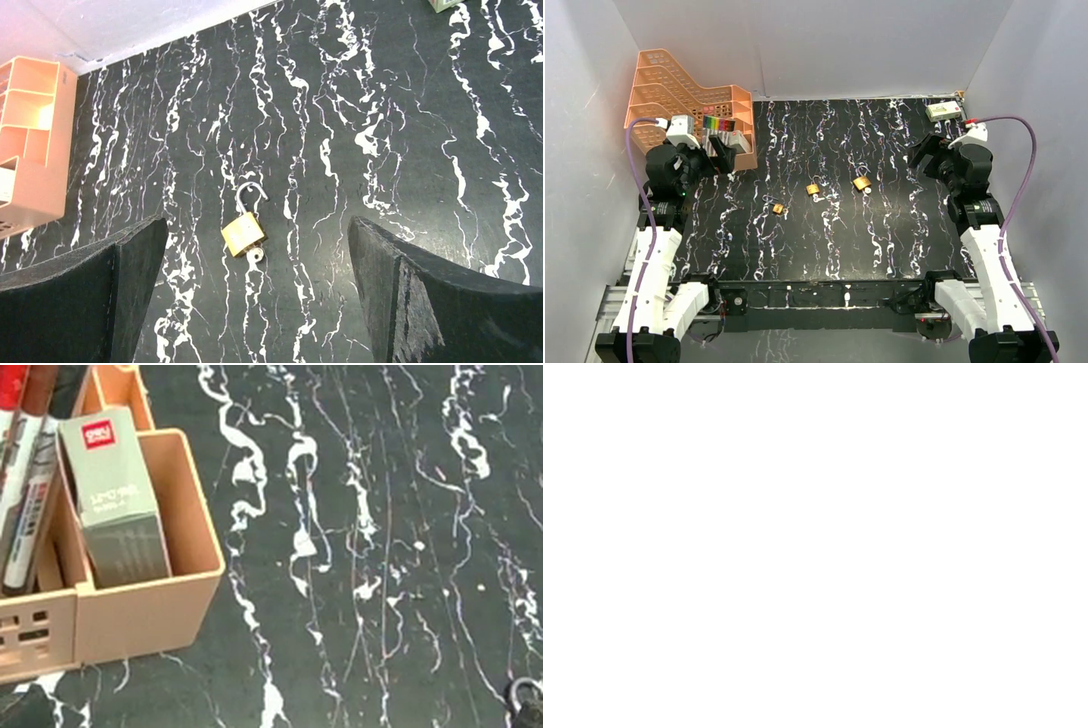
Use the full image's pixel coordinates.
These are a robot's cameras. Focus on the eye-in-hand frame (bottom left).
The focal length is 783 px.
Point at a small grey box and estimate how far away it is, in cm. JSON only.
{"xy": [114, 503], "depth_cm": 32.0}
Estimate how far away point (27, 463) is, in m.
0.36
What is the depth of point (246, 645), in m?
0.45
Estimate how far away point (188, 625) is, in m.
0.41
